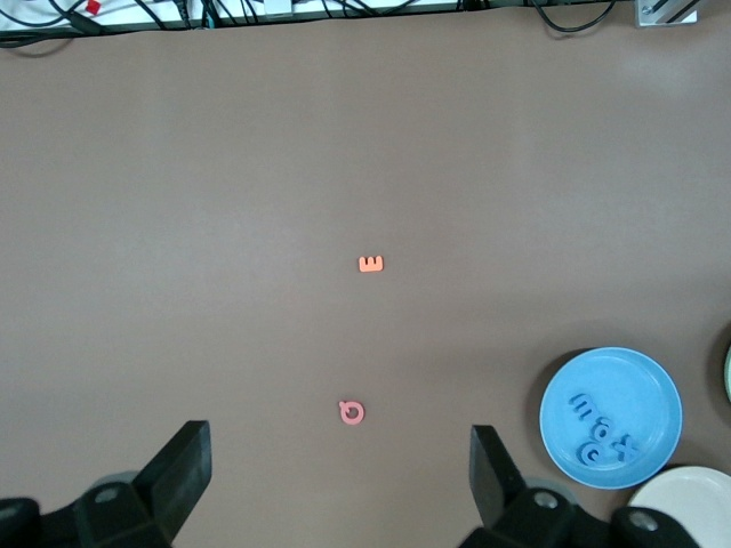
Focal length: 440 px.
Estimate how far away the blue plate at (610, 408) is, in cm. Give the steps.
True size ≈ 19.6 cm
Edges: (611, 347), (611, 488)
Size in pixels = 488 − 347 = 141 px
Distance = focal length × true size ÷ size in pixels = 440 × 19.6 ÷ 141 = 61.2 cm
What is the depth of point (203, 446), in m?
0.146
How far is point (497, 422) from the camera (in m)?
0.630
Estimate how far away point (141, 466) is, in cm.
63.3
